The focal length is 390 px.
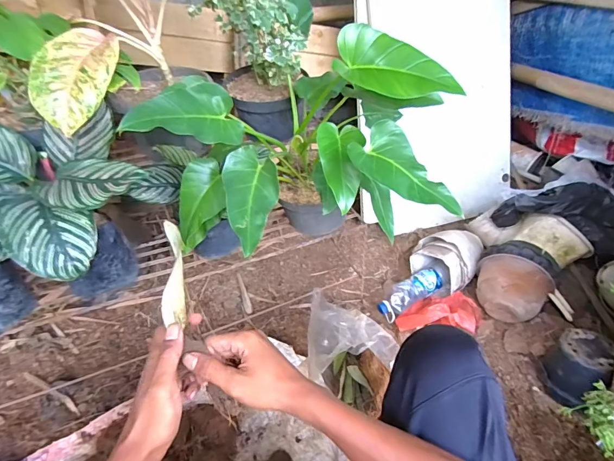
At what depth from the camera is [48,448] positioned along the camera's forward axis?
0.92m

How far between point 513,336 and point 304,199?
70.8 centimetres

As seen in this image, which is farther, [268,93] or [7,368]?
[7,368]

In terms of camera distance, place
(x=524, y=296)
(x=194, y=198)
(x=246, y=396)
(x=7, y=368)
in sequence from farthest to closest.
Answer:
1. (x=7, y=368)
2. (x=524, y=296)
3. (x=194, y=198)
4. (x=246, y=396)

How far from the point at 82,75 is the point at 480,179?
140.9cm

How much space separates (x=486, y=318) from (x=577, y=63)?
1006 mm

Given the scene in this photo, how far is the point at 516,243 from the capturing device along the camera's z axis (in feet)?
3.76

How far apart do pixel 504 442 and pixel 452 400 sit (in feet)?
0.22

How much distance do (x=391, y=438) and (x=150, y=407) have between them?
0.23 meters

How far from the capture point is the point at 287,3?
0.83 metres

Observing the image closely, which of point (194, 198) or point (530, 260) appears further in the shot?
point (530, 260)

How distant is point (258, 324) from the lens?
1.20 metres

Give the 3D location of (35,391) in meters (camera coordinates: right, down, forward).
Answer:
(-0.726, 0.434, 1.109)

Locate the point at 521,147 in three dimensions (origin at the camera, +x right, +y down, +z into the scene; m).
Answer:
(1.010, -0.392, 1.734)

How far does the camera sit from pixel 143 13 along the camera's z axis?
0.86 metres

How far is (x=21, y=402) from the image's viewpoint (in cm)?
107.9

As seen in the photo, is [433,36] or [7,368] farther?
[433,36]

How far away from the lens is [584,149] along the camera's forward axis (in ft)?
4.98

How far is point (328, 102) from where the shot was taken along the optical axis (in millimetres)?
881

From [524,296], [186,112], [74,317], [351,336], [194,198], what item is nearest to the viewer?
[186,112]

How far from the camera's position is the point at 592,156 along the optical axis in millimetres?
1491

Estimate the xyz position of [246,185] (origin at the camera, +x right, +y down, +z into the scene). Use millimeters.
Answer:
(-105, -80, 697)

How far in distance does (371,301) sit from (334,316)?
343mm
